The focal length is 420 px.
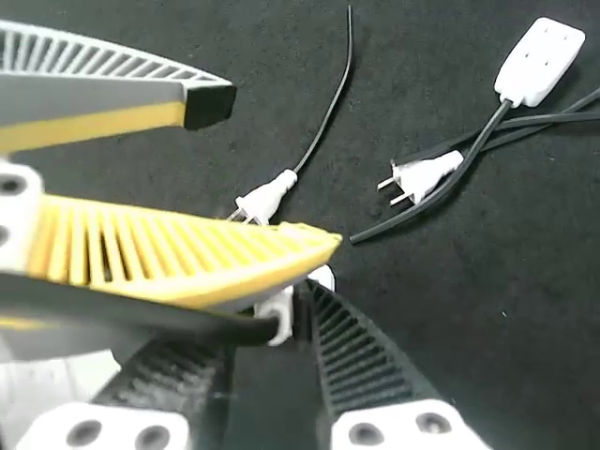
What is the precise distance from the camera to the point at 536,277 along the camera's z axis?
0.215m

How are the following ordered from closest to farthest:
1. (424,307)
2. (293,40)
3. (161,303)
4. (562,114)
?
(161,303)
(424,307)
(562,114)
(293,40)

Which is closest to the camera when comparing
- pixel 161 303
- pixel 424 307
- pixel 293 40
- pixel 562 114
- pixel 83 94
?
pixel 161 303

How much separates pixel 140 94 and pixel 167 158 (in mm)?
182

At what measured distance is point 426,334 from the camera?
0.706 feet

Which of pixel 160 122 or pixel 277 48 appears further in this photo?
pixel 277 48

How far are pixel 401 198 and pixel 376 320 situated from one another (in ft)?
0.228

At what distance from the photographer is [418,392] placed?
0.082 m

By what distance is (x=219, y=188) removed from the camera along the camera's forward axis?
0.270 m

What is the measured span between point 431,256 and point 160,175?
177 millimetres

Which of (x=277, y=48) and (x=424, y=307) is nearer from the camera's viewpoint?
(x=424, y=307)

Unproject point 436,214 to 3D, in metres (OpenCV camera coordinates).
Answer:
(0.079, -0.002, 0.237)

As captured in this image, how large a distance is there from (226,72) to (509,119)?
188 mm

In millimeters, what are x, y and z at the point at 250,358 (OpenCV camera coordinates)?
(-23, 74, 227)

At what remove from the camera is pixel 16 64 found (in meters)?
0.097

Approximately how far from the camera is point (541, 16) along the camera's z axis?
0.271m

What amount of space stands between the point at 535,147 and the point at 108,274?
241 millimetres

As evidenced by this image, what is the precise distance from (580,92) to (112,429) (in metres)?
0.285

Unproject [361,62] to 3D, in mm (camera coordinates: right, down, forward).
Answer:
(45, -104, 285)

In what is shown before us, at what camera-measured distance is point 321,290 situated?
0.121 meters

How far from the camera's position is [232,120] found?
288mm

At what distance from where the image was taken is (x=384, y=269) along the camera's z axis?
231 mm

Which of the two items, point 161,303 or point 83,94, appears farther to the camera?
point 83,94
